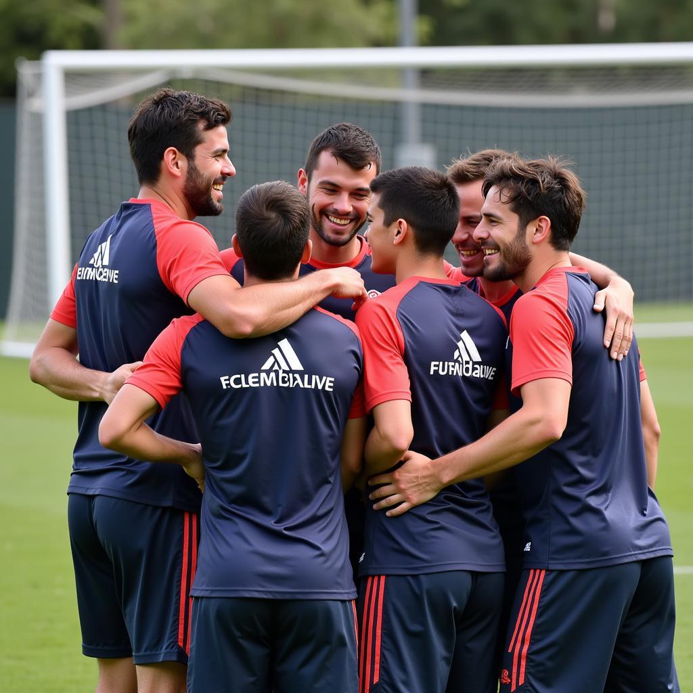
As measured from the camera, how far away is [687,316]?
41.7 meters

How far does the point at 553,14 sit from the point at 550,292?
67679 mm

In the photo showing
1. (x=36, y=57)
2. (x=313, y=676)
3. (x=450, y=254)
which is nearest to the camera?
(x=313, y=676)

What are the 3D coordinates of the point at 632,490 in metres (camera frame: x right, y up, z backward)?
(1.01, -0.51, -7.60)

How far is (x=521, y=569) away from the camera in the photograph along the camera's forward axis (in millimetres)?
7859

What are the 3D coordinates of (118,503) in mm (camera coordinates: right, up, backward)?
(-816, -560, -7656)

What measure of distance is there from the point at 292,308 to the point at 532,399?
0.86 meters

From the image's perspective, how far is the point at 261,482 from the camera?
6766 mm

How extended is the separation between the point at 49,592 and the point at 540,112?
33.7 meters

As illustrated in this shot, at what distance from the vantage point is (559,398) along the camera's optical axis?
23.1ft

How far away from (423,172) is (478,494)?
1174mm

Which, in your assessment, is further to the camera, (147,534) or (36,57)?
(36,57)

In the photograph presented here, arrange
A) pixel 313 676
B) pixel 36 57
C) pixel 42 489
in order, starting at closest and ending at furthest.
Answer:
pixel 313 676
pixel 42 489
pixel 36 57

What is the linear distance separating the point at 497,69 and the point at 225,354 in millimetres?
45126

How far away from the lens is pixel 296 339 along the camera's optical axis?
22.6 feet

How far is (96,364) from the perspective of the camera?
8070 millimetres

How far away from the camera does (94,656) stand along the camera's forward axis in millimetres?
8203

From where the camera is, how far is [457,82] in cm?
5637

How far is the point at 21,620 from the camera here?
12.5 metres

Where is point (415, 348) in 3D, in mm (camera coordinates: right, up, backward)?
(232, -6, -7242)

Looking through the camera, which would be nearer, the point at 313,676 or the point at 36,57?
the point at 313,676

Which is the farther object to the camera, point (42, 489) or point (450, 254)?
point (450, 254)

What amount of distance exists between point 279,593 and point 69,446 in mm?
16177
